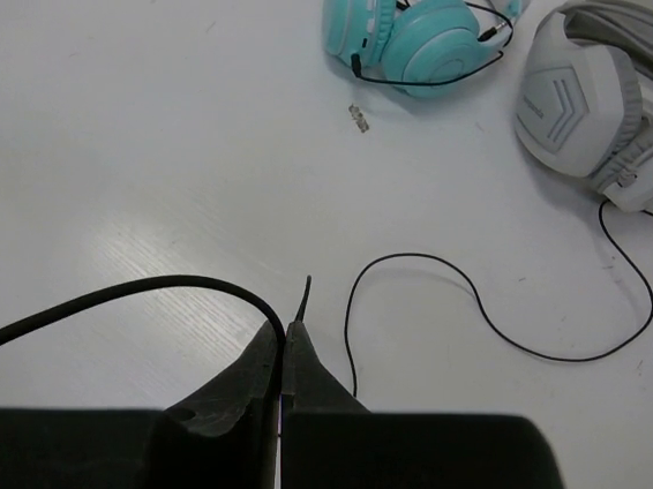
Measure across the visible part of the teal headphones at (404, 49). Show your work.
Physical span: about 15.8 cm
Edges: (325, 49), (500, 49)
Apparent span = 500 - 325 = 175 px
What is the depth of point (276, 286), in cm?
37.1
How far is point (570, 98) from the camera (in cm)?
34.5
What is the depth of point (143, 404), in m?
0.34
